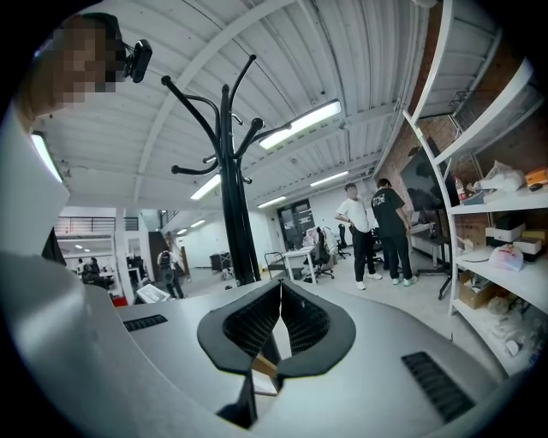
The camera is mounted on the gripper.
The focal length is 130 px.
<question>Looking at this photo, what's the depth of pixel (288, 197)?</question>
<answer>4.64 m, roughly.</answer>
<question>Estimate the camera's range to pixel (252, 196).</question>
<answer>4.83 m from the camera.</answer>
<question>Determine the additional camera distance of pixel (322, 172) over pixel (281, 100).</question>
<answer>That's about 2.55 m.</answer>
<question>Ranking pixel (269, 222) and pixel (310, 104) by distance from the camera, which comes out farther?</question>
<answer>It's pixel (269, 222).</answer>
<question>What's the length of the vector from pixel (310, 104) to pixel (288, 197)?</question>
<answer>Best guess: 3.26 m.</answer>
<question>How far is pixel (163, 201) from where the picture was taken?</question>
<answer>Estimated at 3.06 m.</answer>
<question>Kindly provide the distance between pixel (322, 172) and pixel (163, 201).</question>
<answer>Roughly 5.03 m.</answer>
